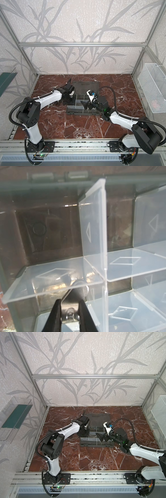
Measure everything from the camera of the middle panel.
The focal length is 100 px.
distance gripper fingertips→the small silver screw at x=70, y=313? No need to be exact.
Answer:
1 centimeter.
